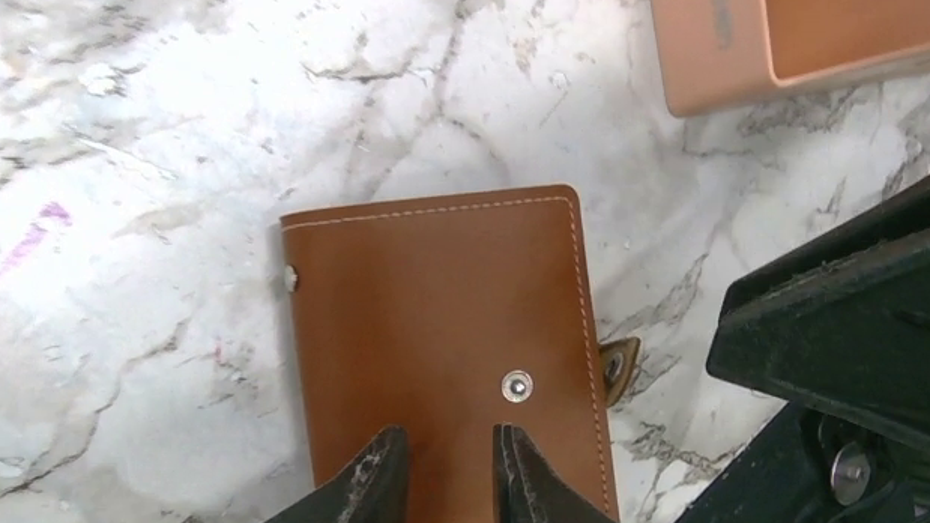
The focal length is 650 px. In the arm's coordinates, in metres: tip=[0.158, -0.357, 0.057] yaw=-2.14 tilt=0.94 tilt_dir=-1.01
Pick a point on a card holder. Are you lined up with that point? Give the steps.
Card holder: at (445, 338)
Spot straight below the gripper: (380, 416)
Error right in the image ~ 0.009 m
Error up in the image ~ 0.023 m
Image right, in the arm's axes = (cos(yaw), sin(yaw)) = (cos(-2.14), sin(-2.14)) = (-0.539, -0.842)
Image up, in the arm's axes = (-sin(yaw), cos(yaw)) = (0.842, -0.539)
Move = error right * image right + error up * image up = 0.009 * (-0.539, -0.842) + 0.023 * (0.842, -0.539) = (0.015, -0.020) m
Target = tip + move = (0.158, -0.357) + (0.015, -0.020) = (0.173, -0.377) m
Length of the move = sqrt(0.015**2 + (-0.020)**2) = 0.025 m
Lined up (within 0.02 m)? 0.025 >= 0.02, so no
